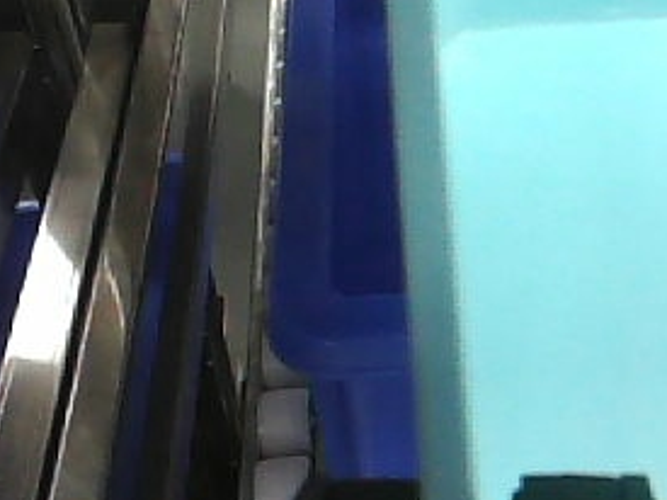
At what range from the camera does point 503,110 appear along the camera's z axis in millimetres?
248

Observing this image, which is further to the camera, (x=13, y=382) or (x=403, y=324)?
(x=13, y=382)

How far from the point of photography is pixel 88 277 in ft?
1.799

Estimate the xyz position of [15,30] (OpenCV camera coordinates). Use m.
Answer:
(-0.183, -0.128, 0.716)

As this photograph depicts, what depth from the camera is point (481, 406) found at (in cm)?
22.9

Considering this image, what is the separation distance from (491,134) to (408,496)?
154mm

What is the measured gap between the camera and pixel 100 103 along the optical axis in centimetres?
65.8

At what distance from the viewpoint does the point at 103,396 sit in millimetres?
495

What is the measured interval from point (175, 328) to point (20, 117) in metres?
0.182

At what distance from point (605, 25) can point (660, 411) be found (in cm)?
8.2

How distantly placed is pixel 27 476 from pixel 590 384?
297 mm

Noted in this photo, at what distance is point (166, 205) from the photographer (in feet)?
2.018

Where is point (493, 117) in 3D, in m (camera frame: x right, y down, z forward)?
(0.033, -0.028, 0.248)

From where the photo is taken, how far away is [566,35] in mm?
248

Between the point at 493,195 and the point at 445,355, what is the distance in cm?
14.7

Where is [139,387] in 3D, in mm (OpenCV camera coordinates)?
(-81, 58, 519)

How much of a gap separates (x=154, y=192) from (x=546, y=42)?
381mm

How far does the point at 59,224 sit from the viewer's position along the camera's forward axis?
1.902ft

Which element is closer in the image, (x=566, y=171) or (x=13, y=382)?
(x=566, y=171)

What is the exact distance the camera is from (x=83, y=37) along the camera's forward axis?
2.315 feet
